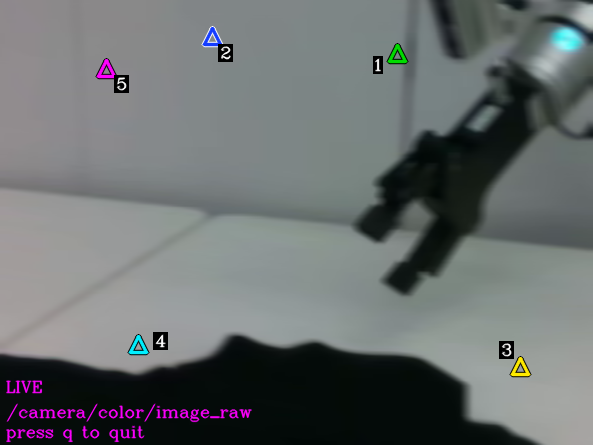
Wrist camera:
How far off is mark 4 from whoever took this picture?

56.4 centimetres

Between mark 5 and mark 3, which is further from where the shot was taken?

mark 5

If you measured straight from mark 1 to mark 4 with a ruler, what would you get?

40.0 centimetres

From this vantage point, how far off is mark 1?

80.2 centimetres

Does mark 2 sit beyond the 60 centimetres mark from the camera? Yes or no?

yes

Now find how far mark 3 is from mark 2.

47.8 centimetres

